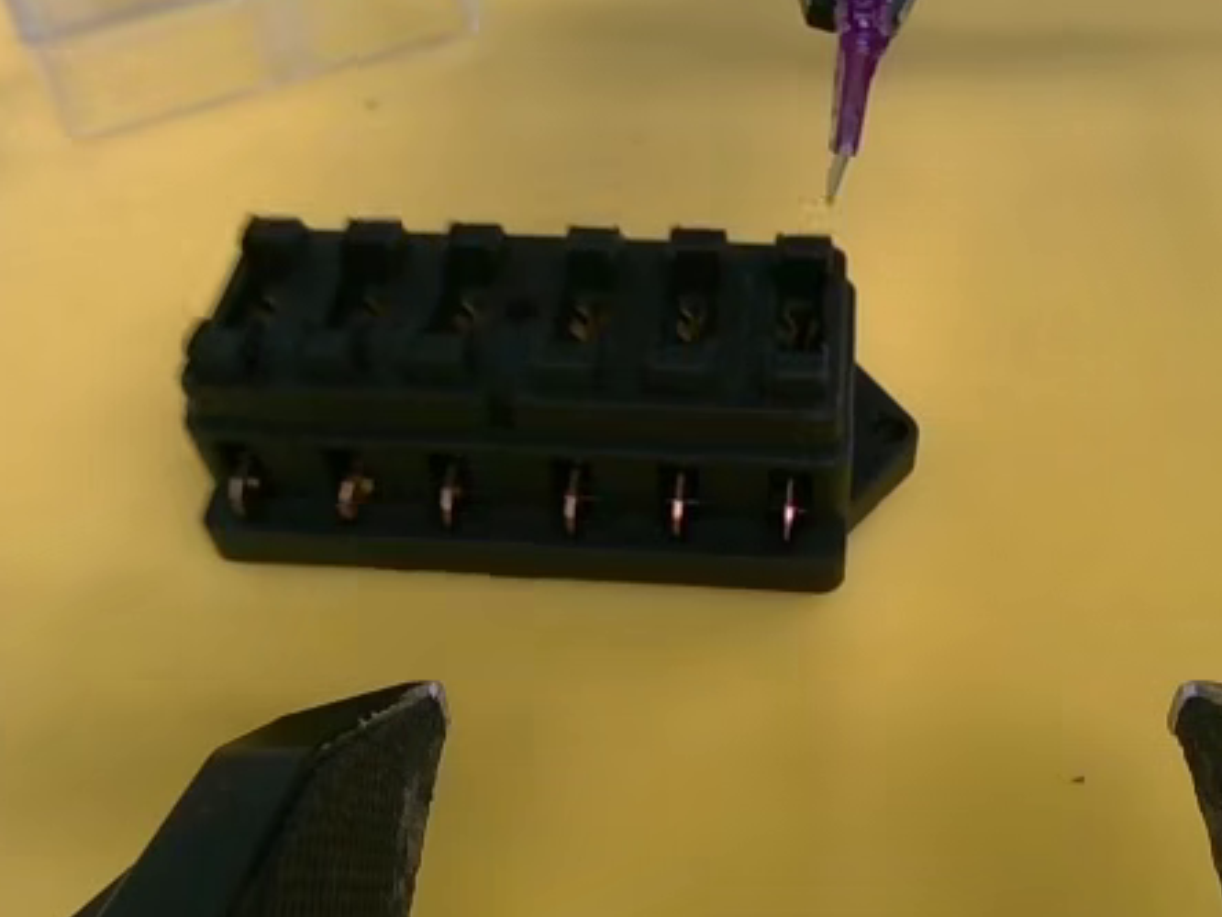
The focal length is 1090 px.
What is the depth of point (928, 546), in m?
0.161
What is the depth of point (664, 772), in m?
0.140
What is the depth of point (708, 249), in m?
0.151
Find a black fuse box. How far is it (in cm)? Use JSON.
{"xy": [595, 403], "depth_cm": 14.0}
